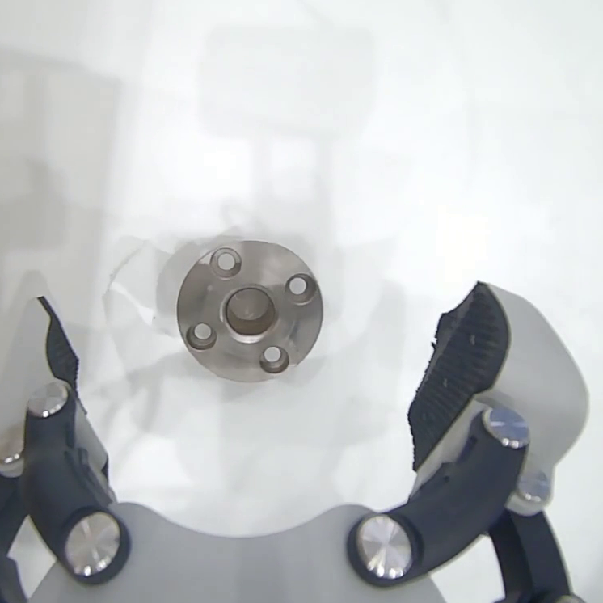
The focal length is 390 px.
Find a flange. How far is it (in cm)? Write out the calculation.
Location: (251, 309)
Edge pixels: (177, 311), (322, 311)
Size in pixels = 322 − 177 = 145 px
Real size ≈ 5.5 cm
Distance = focal length × real size ÷ size in pixels = 390 × 5.5 ÷ 145 = 14.8 cm
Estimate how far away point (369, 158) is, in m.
0.162
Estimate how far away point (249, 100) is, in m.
0.158
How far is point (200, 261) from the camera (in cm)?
14.7
